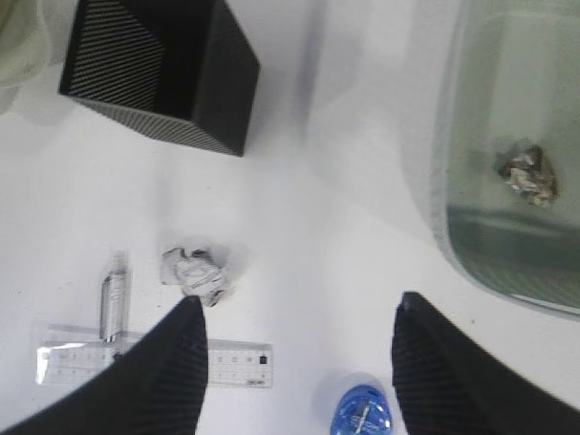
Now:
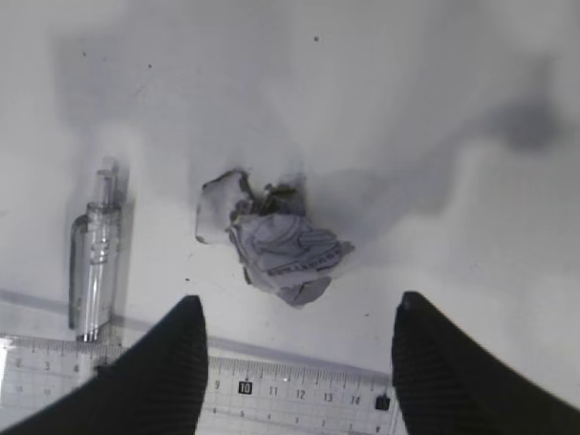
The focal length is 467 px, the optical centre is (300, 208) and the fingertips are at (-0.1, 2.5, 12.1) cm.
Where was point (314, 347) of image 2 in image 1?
[224, 332]
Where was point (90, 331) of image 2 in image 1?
[111, 335]
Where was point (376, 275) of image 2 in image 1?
[249, 289]
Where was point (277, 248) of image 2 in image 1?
[193, 272]
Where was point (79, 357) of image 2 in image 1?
[105, 350]
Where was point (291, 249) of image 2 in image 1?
[199, 272]
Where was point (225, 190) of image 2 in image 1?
[173, 257]
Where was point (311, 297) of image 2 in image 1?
[216, 301]
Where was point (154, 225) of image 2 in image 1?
[141, 280]
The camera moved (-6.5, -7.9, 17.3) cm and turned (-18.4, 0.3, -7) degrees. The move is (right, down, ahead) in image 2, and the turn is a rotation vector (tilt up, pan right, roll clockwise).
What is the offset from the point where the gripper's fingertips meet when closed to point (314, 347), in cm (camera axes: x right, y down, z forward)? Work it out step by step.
Match in image 1: (224, 332)
Lens distortion: small
With the camera's turn undone = (224, 332) rotated by (18.4, -0.3, 7) degrees = (219, 170)
Shift in y = 170 − 347 = -177 px
Pixels from centre = 170 − 208 = -38 px
Depth = (focal length × move down − pixels from centre × move ahead) / shift = (467 × (-7.9) − (-38) × 17.3) / (-177) = (-3689.3 − (-657.4)) / (-177) = -3031.9 / (-177) = 17.1 cm
Right of the camera = (x − centre x) × depth / focal length = (314 − 300) × 17.1 / 467 = 0.5 cm
Down from the camera = (y − centre y) × depth / focal length = (347 − 208) × 17.1 / 467 = 5.1 cm
Offset = (right, down, depth) − fingertips = (0.5, 5.1, 17.1) − (-0.1, 2.5, 12.1) = (0.6, 2.6, 5.0) cm
Would closing now pinch that exact spot? no
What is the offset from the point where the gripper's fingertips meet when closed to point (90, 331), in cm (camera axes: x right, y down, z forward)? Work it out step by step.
Match in image 1: (111, 335)
Lens distortion: small
With the camera's turn undone = (111, 335) rotated by (18.4, -0.3, 7) degrees = (108, 159)
Shift in y = 159 − 331 = -172 px
Pixels from centre = 159 − 208 = -49 px
Depth = (focal length × move down − pixels from centre × move ahead) / shift = (467 × (-7.9) − (-49) × 17.3) / (-172) = (-3689.3 − (-847.7)) / (-172) = -2841.6 / (-172) = 16.5 cm
Right of the camera = (x − centre x) × depth / focal length = (90 − 300) × 16.5 / 467 = -7.4 cm
Down from the camera = (y − centre y) × depth / focal length = (331 − 208) × 16.5 / 467 = 4.3 cm
Offset = (right, down, depth) − fingertips = (-7.4, 4.3, 16.5) − (-0.1, 2.5, 12.1) = (-7.3, 1.8, 4.4) cm
Would closing now pinch that exact spot? no
